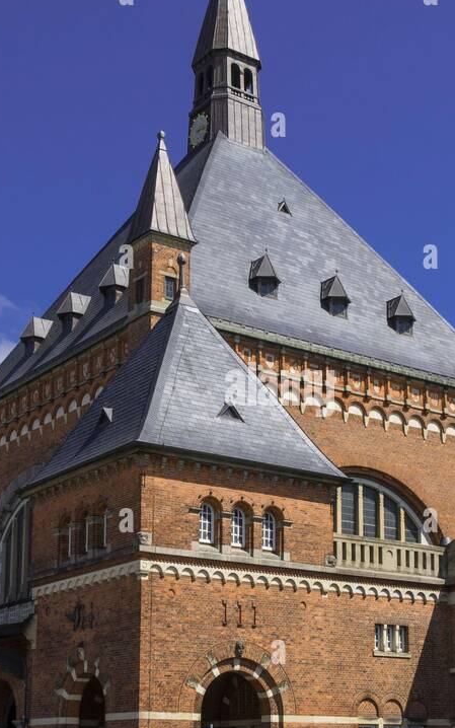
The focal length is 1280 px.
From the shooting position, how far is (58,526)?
3258cm

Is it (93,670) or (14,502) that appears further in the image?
(14,502)

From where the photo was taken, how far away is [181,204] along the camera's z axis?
119 ft

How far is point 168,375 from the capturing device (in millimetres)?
31621

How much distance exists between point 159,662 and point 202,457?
4860 mm

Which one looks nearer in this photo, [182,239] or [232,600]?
[232,600]

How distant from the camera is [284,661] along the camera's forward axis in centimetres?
3015

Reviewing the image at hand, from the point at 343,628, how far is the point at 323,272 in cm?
1374

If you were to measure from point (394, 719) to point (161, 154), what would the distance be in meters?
16.6

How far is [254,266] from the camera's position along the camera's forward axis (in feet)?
127

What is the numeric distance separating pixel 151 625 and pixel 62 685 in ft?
13.9

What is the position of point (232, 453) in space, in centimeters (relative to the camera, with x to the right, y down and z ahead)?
(12, 214, 3054)

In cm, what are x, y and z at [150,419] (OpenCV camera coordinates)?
(-180, 129, 3000)

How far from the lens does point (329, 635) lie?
31327 millimetres

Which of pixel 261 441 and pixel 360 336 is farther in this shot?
pixel 360 336

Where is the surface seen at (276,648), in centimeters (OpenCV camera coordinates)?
(115, 674, 3008)

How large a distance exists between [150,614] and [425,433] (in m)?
13.9

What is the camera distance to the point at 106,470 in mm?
30533

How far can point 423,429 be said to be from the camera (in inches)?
1546

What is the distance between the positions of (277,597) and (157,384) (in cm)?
588

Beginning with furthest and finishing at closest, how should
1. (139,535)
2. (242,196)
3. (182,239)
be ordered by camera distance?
(242,196)
(182,239)
(139,535)

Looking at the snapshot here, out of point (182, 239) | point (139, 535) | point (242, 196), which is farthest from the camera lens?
point (242, 196)

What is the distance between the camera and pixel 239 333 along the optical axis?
3562cm
